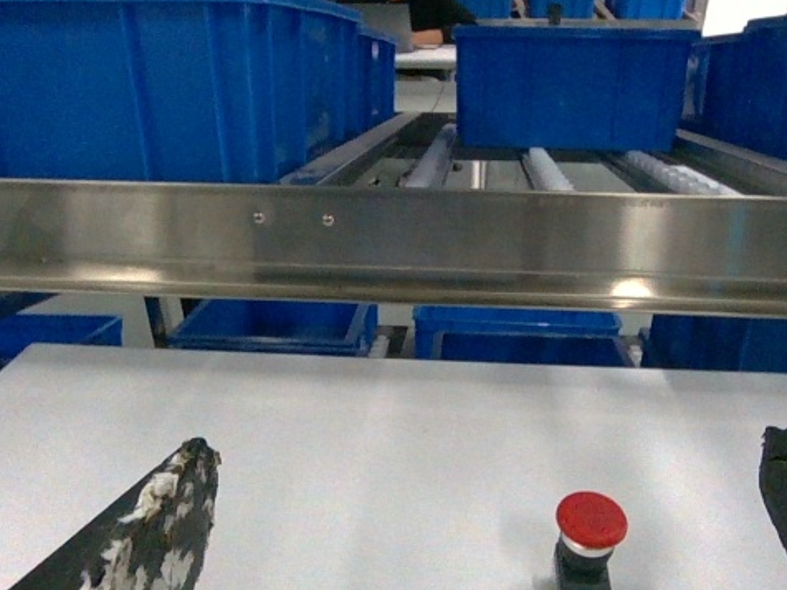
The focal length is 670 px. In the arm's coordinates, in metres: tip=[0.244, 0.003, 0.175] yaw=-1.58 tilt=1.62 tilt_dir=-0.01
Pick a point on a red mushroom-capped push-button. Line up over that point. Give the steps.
Red mushroom-capped push-button: pixel (587, 554)
Spot straight below the gripper: below the picture
Error right in the picture ~ 0.073 m
Error up in the picture ~ 0.172 m
Picture right, in the arm's axes = (cos(yaw), sin(yaw)) = (cos(-1.58), sin(-1.58)) = (-0.009, -1.000)
Picture up, in the arm's axes = (-sin(yaw), cos(yaw)) = (1.000, -0.009)
Move = error right * picture right + error up * picture up = 0.073 * (-0.009, -1.000) + 0.172 * (1.000, -0.009) = (0.171, -0.075) m
Goal = tip + move = (0.244, 0.003) + (0.171, -0.075) = (0.415, -0.072) m
Length of the move = sqrt(0.171**2 + (-0.075)**2) = 0.187 m
Lined up before moving (within 0.02 m)? 0.187 >= 0.02, so no
